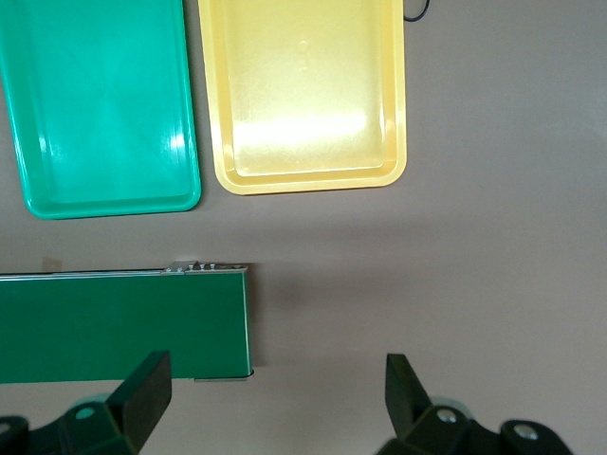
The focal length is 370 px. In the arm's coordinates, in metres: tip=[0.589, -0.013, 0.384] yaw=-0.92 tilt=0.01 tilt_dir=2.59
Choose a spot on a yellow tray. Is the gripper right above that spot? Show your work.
Yellow tray: at (306, 73)
Going straight down, the gripper lands at: (298, 238)
Gap right in the image ≈ 0.016 m
Gap up in the image ≈ 0.234 m
Image right, in the arm's axes = (cos(yaw), sin(yaw)) = (cos(-0.92), sin(-0.92)) = (0.606, -0.796)
Image up, in the arm's axes = (-sin(yaw), cos(yaw)) = (0.796, 0.606)
Move = gap right · image right + gap up · image up = 0.016 · (0.606, -0.796) + 0.234 · (0.796, 0.606) = (0.196, 0.129) m
Target = tip + move = (0.589, -0.013) + (0.196, 0.129) = (0.785, 0.116) m
Length of the move = √(0.196² + 0.129²) = 0.235 m
Lined up (within 0.02 m)? 0.235 ≥ 0.02, so no
